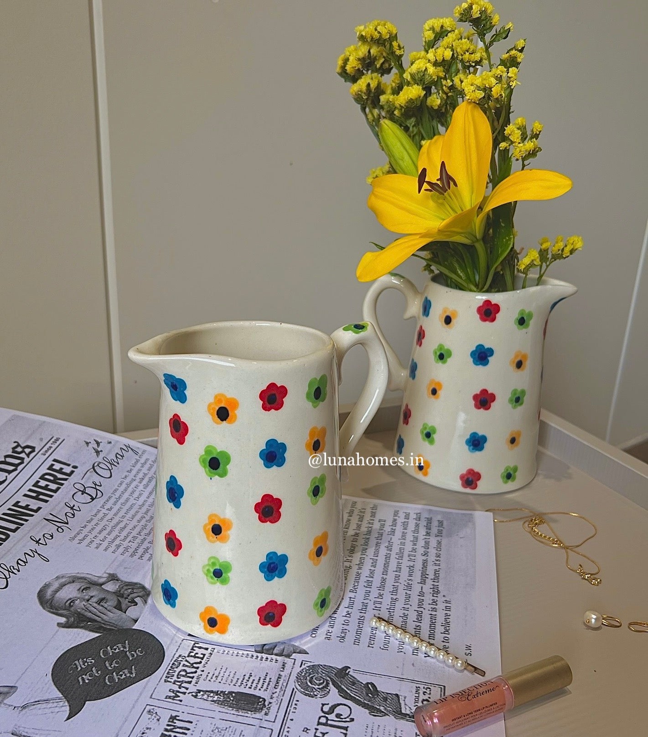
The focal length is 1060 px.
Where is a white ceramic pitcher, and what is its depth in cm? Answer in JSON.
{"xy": [252, 474], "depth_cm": 49.2}
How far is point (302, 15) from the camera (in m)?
0.732
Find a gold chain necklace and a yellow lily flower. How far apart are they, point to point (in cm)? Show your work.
Gold chain necklace: at (554, 538), depth ~ 62.4 cm
Yellow lily flower: at (448, 193), depth ~ 60.1 cm
Gap across the image ~ 21.0 cm
Depth gap = 62.4 - 60.1 = 2.3 cm
Straight-line distance = sqrt(gap across the image**2 + depth gap**2) = sqrt(21.0**2 + 2.3**2) = 21.1 cm
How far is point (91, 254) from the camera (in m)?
0.713
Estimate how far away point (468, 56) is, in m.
0.595
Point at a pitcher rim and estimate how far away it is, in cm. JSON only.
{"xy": [160, 339], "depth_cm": 51.5}
